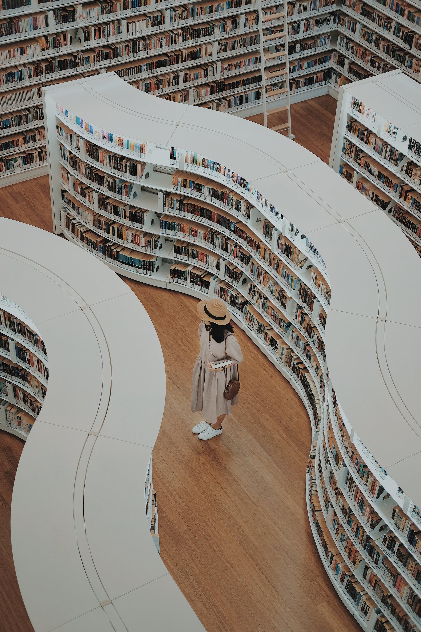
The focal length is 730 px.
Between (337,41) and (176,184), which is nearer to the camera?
(176,184)

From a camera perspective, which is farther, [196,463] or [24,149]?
[24,149]

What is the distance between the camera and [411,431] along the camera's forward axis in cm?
496

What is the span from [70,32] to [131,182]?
259 cm

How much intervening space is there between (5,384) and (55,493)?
2.36 m

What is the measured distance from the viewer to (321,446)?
611 centimetres

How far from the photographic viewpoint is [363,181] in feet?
28.3

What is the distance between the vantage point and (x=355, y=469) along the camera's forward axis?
5336mm

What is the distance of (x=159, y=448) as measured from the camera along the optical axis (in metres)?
6.89

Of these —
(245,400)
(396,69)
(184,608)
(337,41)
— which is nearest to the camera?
(184,608)

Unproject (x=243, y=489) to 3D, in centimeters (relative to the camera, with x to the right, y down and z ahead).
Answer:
(30, 157, 662)

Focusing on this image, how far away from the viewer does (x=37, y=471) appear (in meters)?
4.66

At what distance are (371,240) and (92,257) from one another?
7.95ft

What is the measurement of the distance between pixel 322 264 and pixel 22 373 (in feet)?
9.26

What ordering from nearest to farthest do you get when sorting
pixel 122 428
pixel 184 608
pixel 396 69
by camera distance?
pixel 184 608
pixel 122 428
pixel 396 69

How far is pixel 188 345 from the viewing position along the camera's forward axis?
7.85 m

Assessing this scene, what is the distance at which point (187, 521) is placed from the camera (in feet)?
20.8

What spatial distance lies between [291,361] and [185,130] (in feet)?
8.59

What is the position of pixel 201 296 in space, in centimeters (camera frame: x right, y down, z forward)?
(-10, -23, 833)

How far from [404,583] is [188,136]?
4.69 metres

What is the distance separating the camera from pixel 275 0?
10.2m

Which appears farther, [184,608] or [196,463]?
[196,463]

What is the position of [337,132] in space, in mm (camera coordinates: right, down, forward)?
(1491, -2144, 8570)
